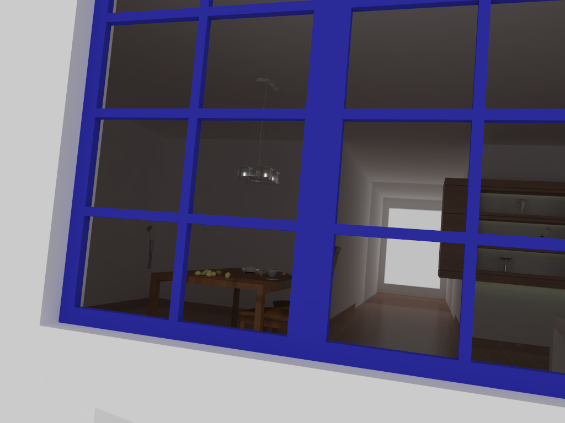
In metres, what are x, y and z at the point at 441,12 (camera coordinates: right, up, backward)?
(0.96, 1.19, -2.94)

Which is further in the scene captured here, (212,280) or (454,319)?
(454,319)

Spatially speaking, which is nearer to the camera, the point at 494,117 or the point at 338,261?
the point at 494,117

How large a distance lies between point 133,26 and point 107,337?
2699 mm

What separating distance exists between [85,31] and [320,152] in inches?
36.9

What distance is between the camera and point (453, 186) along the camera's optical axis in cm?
585

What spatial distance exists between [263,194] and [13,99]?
5.28 m

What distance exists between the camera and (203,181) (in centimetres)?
718

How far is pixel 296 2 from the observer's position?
1.50 meters

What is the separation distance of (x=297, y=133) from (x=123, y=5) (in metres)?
3.46

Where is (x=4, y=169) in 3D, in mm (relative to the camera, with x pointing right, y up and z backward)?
(-937, 142, -1651)

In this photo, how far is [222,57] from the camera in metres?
3.95

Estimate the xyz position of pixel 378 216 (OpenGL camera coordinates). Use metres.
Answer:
(2.32, -0.13, -11.87)

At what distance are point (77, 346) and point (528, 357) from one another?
17.6 feet

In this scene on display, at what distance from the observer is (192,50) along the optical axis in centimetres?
386

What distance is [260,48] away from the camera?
146 inches

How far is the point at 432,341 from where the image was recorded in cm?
604

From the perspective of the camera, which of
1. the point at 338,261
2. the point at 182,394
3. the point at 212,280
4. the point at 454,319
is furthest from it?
the point at 454,319

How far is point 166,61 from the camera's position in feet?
13.6

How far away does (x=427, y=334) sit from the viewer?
6573 mm

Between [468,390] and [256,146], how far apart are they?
6002 millimetres

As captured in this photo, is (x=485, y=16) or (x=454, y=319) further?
(x=454, y=319)

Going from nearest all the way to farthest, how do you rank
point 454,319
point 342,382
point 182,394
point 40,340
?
point 342,382 < point 182,394 < point 40,340 < point 454,319
